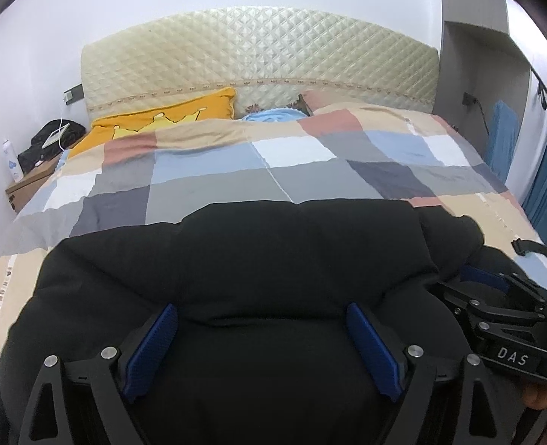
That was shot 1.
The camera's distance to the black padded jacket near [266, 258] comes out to eleven centimetres.
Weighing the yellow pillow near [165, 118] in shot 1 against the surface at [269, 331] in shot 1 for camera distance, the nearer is the surface at [269, 331] in shot 1.
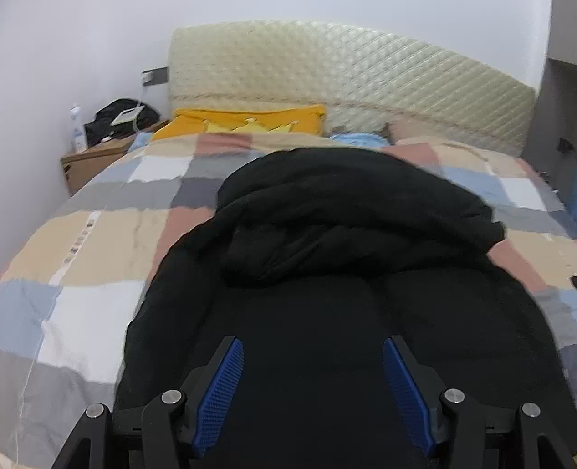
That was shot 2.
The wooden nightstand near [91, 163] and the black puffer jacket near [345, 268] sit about one hundred twelve centimetres from each other.
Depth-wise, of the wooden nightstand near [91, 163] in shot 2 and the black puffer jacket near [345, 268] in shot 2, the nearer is the black puffer jacket.
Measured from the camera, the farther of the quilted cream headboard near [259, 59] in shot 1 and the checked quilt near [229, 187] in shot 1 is the quilted cream headboard.
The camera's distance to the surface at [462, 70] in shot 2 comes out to eighty-eight centimetres.
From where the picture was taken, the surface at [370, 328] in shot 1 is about eight centimetres away.
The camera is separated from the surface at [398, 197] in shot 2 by thirty-four centimetres.
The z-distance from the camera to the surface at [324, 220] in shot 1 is twelve centimetres.
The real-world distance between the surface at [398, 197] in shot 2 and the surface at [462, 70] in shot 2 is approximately one hundred four centimetres.
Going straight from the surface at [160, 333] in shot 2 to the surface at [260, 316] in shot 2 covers eleven centimetres.
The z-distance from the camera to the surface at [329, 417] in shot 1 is seven centimetres.
